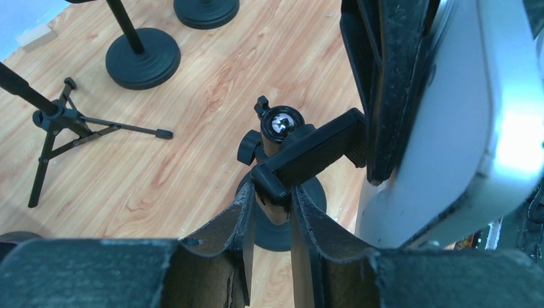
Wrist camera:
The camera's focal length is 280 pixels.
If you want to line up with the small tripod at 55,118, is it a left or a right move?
Looks like left.
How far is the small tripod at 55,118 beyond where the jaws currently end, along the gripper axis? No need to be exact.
Approx. 15 cm.
